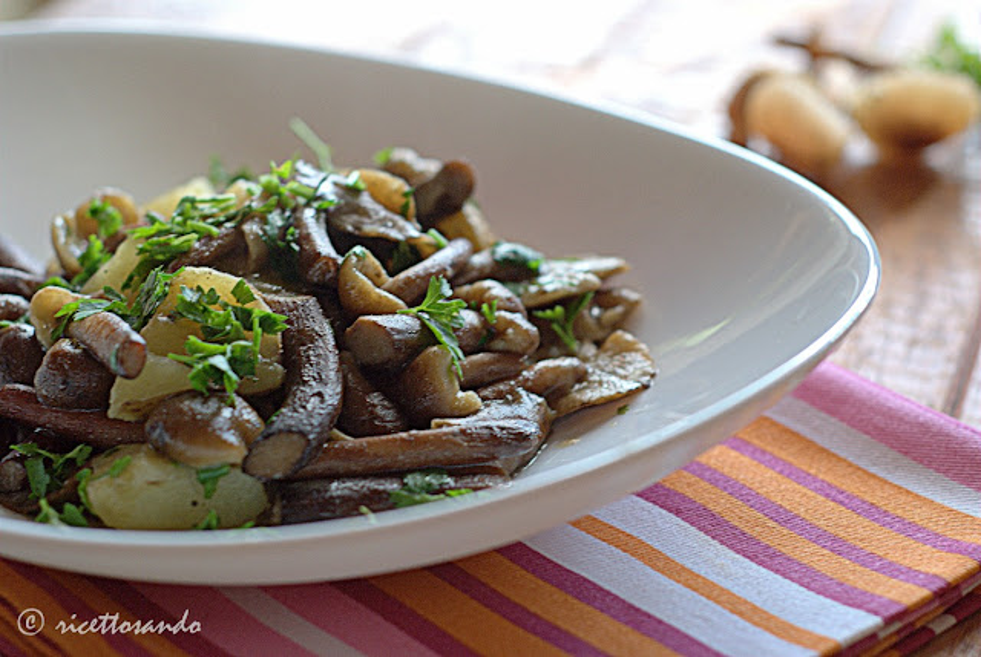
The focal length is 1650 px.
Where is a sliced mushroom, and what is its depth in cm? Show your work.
Position in the image: (442, 441)
Edge pixels: (292, 478), (549, 420)
Size in the image = sqrt((549 - 292)^2 + (478 - 420)^2) = 263 px
True size ≈ 5.1 cm
Depth = focal length * true size / size in the image = 1650 * 5.1 / 263 = 32.0 cm
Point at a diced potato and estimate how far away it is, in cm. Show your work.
Position in the image: (167, 493)
Edge pixels: (86, 484), (265, 504)
Size in the image = sqrt((265 - 86)^2 + (504 - 484)^2) = 180 px
True size ≈ 3.4 cm
Depth = focal length * true size / size in the image = 1650 * 3.4 / 180 = 31.2 cm
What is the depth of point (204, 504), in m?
0.307
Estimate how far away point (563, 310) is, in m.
0.380
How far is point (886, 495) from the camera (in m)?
0.351
